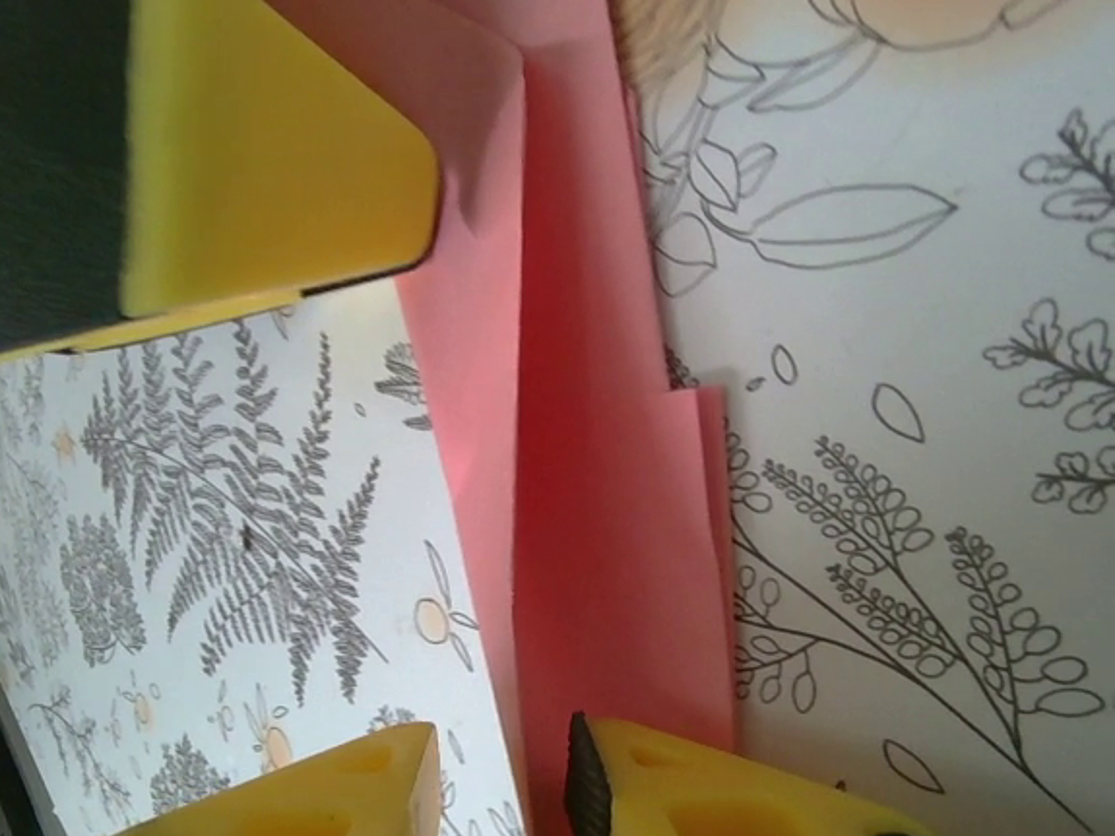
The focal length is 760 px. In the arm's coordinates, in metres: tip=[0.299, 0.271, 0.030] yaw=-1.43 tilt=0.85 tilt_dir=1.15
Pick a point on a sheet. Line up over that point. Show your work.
Sheet: at (879, 189)
Going straight down, the gripper lands at: (587, 718)
Offset right in the image: about 0.038 m
Offset up in the image: about 0.063 m
Image right, in the arm's axes = (cos(yaw), sin(yaw)) = (cos(-1.43), sin(-1.43)) = (0.140, -0.990)
Image up, in the arm's axes = (-sin(yaw), cos(yaw)) = (0.990, 0.140)
Move = offset right * image right + offset up * image up = 0.038 * (0.140, -0.990) + 0.063 * (0.990, 0.140) = (0.068, -0.029) m
Target = tip + move = (0.299, 0.271) + (0.068, -0.029) = (0.367, 0.242) m
Length of the move = sqrt(0.068^2 + (-0.029)^2) = 0.074 m
Lined up before moving (within 0.02 m)? 0.074 >= 0.02, so no
